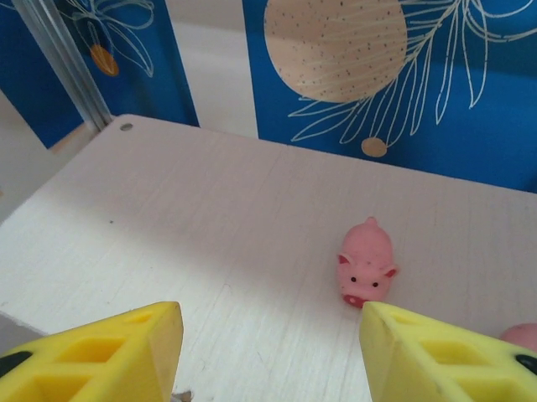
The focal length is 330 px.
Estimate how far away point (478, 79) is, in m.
0.338
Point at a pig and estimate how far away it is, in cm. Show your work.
Pixel: (367, 264)
Opposite edges: (338, 269), (393, 255)
Span in the image = sqrt((393 - 338)**2 + (269 - 255)**2) = 57 px
Real span ~ 3.3 cm
Distance = focal length * real span / span in the image = 330 * 3.3 / 57 = 19.1 cm
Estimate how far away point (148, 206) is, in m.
0.247
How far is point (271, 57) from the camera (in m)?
0.433
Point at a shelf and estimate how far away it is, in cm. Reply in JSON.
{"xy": [211, 218], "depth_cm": 23.5}
